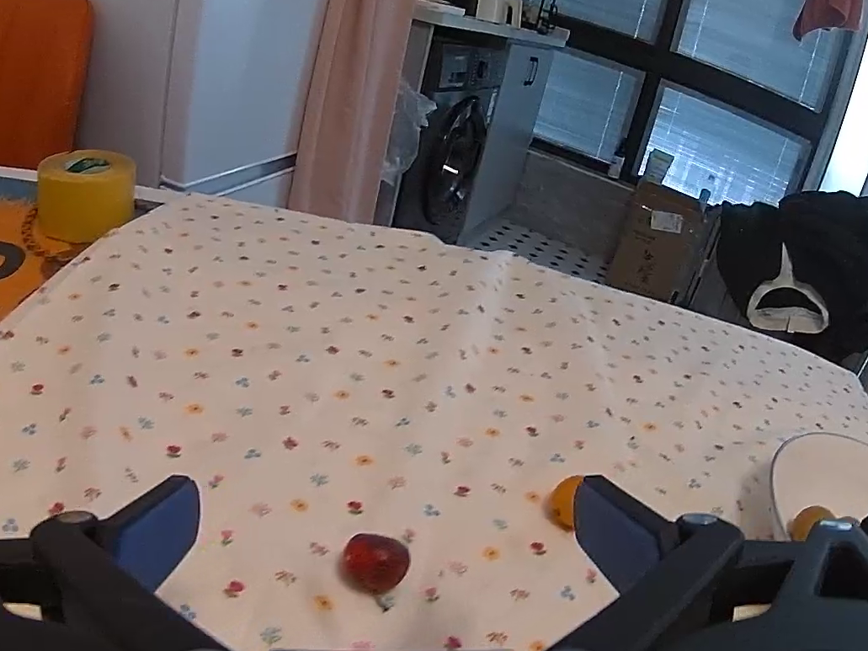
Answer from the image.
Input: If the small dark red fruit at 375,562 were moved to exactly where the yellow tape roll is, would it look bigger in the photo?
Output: no
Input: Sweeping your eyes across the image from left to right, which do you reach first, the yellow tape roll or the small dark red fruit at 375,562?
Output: the yellow tape roll
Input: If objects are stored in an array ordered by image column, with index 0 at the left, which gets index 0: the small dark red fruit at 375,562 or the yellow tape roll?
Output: the yellow tape roll
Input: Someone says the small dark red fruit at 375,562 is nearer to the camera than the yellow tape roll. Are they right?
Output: yes
